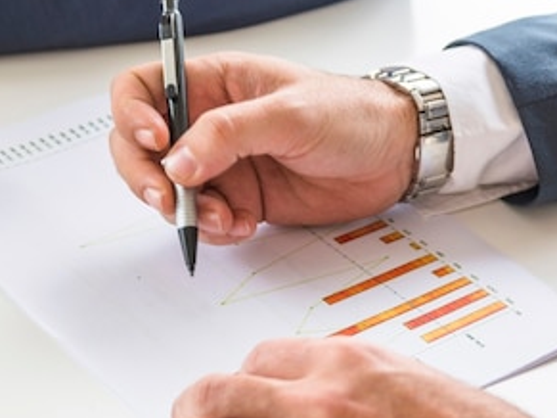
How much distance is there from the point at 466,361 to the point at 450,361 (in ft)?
0.03

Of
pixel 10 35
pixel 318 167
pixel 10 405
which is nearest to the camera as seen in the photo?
pixel 10 405

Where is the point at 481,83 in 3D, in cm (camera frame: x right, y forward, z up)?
(16, 113, 10)

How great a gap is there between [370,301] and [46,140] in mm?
351

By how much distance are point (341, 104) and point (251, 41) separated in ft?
1.14

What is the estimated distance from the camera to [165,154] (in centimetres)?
105

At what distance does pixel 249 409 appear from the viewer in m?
0.82

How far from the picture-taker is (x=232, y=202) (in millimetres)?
1070

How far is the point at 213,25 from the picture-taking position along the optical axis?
4.57 ft

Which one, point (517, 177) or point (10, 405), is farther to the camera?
point (517, 177)

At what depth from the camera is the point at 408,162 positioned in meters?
1.10

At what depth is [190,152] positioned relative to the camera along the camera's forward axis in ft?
3.26

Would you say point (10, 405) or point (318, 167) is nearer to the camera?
point (10, 405)

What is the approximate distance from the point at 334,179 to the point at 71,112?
0.28 meters

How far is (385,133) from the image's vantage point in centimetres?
108

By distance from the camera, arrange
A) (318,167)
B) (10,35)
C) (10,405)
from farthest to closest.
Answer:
(10,35) > (318,167) > (10,405)

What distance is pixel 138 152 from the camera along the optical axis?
41.2 inches

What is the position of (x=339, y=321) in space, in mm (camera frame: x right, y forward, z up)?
(41, 967, -75)

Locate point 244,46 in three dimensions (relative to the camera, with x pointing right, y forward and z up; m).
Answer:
(-0.03, 1.37, 0.15)

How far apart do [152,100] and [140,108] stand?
1.4 inches

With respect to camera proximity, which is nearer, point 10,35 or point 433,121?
point 433,121

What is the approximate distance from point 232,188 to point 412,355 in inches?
8.5

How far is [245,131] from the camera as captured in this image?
3.29ft
